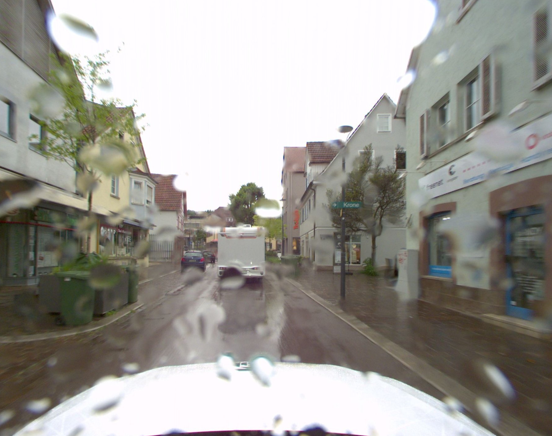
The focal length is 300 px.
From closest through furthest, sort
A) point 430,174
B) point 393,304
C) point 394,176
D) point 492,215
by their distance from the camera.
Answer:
point 492,215
point 393,304
point 430,174
point 394,176

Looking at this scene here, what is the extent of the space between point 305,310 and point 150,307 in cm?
415

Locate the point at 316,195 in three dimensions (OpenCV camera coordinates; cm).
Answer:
(278, -158, 2277)

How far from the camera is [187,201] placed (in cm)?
4037

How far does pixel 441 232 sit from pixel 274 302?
5823 millimetres

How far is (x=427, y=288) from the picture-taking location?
354 inches

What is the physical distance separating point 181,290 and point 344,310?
6463mm

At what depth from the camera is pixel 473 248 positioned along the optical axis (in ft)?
23.7

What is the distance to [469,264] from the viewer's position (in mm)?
7309

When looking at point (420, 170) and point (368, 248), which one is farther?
point (368, 248)

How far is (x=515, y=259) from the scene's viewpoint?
6383mm

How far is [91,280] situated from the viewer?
5.71 metres

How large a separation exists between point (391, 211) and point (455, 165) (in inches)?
404

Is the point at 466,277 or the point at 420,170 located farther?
the point at 420,170

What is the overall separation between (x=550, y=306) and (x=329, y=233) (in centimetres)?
1676

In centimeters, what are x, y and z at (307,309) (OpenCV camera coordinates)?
(75, 230, 754)

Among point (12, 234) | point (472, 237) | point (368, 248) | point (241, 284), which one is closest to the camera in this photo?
point (472, 237)

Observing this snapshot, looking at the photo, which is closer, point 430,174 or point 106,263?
point 106,263

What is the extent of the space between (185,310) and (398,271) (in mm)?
6920

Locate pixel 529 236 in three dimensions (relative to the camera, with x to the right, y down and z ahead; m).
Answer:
(4.55, 0.38, 5.98)

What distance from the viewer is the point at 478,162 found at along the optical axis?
722 cm

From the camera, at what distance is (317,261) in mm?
21936

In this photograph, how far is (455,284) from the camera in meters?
7.78
